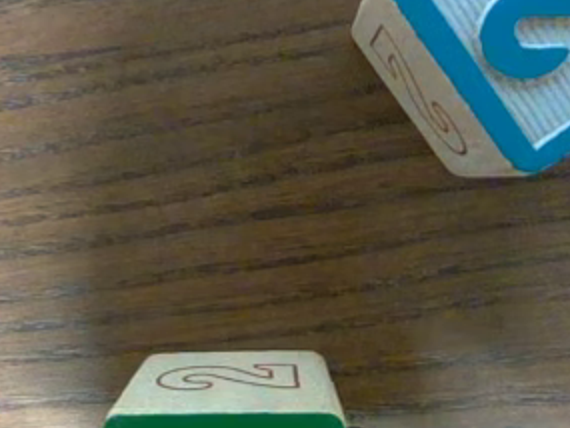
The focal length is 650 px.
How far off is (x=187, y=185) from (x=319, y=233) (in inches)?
0.90

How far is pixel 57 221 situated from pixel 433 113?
0.062 m

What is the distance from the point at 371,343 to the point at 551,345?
2.8 centimetres

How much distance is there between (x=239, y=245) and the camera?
4.18 inches

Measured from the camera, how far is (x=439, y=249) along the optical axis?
106mm

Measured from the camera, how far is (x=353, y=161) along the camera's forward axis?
4.15 inches

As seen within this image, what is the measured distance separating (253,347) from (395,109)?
0.145ft

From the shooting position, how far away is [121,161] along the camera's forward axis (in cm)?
10.6

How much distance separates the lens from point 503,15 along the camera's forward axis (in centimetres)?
7.4

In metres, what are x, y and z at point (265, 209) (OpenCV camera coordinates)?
(-0.003, -0.001, 0.106)

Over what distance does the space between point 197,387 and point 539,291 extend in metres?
0.056

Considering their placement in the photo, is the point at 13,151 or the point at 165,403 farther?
the point at 13,151

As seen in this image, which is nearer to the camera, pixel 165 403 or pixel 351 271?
pixel 165 403

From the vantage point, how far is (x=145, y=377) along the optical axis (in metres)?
0.092

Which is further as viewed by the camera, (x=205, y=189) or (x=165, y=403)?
(x=205, y=189)

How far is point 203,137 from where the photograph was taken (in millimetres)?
106

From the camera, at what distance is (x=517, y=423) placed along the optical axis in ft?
0.350

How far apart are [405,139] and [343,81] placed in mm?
13

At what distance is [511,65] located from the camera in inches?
2.92

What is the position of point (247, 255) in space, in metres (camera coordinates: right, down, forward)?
(-0.006, 0.007, 0.106)

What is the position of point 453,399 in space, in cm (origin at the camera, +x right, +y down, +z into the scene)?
(2.7, 3.0, 10.7)
